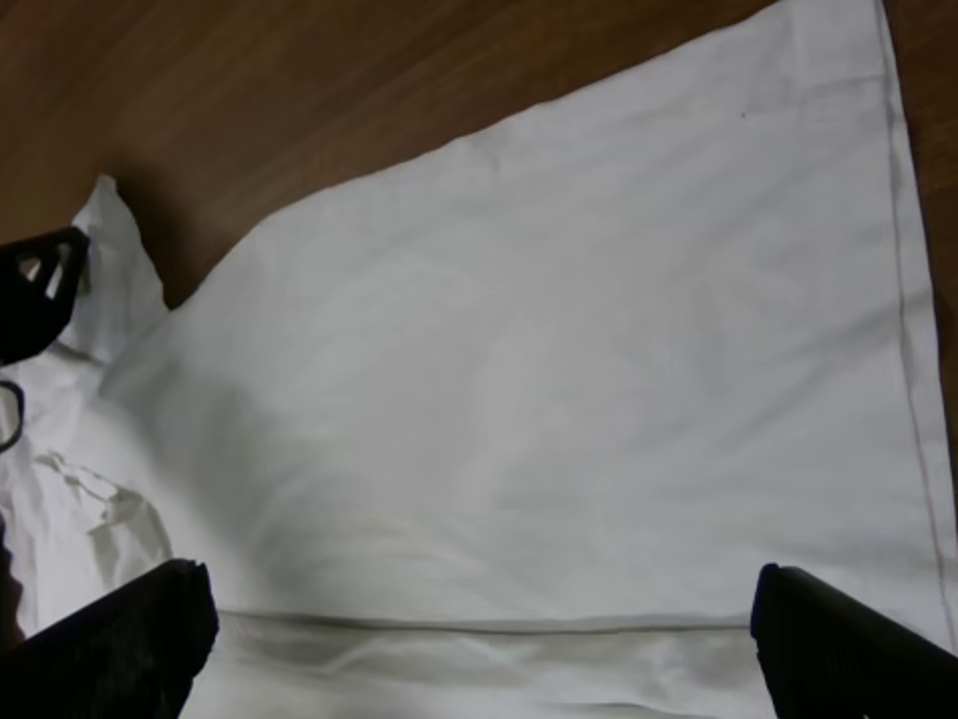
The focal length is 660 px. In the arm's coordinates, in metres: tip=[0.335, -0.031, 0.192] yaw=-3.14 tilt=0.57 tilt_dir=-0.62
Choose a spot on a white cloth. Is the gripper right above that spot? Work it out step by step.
White cloth: pixel (536, 389)
Going straight down, the gripper lands at: (707, 392)
Gap right in the image ≈ -0.079 m
Gap up in the image ≈ -0.006 m
Image right, in the arm's axes = (cos(yaw), sin(yaw)) = (cos(-3.14), sin(-3.14)) = (-1.000, -0.002)
Image up, in the arm's axes = (-sin(yaw), cos(yaw)) = (0.002, -1.000)
Move = gap right · image right + gap up · image up = -0.079 · (-1.000, -0.002) + (-0.006) · (0.002, -1.000) = (0.079, 0.006) m
Target = tip + move = (0.335, -0.031) + (0.079, 0.006) = (0.414, -0.025) m
Distance to move = √(0.079² + 0.006²) = 0.079 m
Lined up (within 0.02 m)? 0.079 ≥ 0.02, so no
